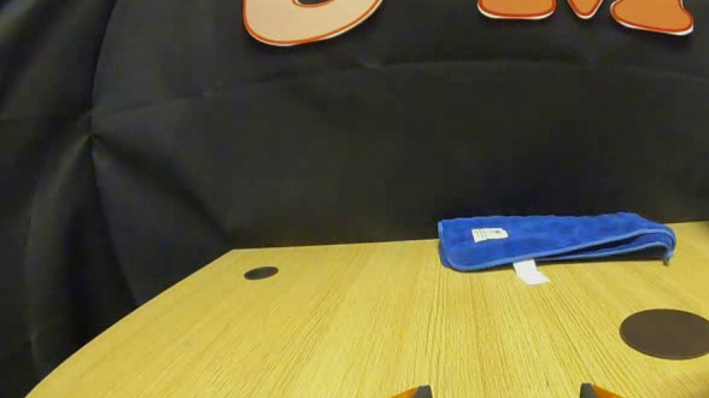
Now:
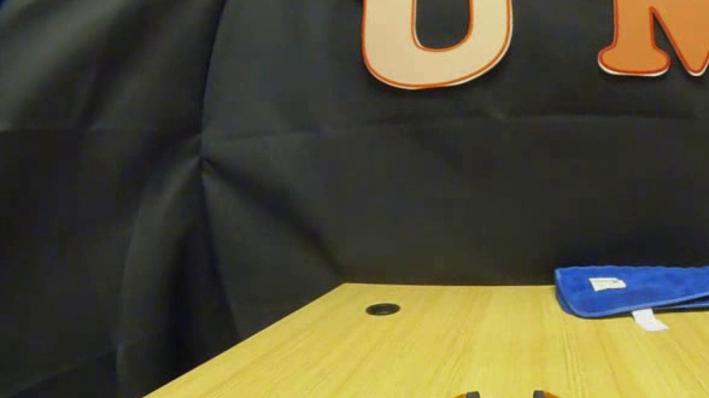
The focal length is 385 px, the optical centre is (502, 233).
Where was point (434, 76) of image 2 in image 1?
[309, 31]
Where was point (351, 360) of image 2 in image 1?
[218, 326]
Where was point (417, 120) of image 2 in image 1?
[293, 75]
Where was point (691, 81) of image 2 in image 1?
[580, 24]
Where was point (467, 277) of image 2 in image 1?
[347, 238]
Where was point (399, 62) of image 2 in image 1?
[276, 20]
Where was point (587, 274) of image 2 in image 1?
[470, 225]
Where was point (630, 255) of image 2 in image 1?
[518, 204]
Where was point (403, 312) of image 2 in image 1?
[279, 275]
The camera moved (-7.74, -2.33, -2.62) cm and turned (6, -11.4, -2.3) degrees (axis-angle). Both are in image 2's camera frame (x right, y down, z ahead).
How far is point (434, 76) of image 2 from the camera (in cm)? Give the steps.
Same point in image 1: (309, 31)
Lens distortion: too large to triangulate
Depth ≈ 60.9 cm
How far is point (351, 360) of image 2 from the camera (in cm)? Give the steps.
Same point in image 1: (218, 326)
Lens distortion: too large to triangulate
Depth ≈ 41.7 cm
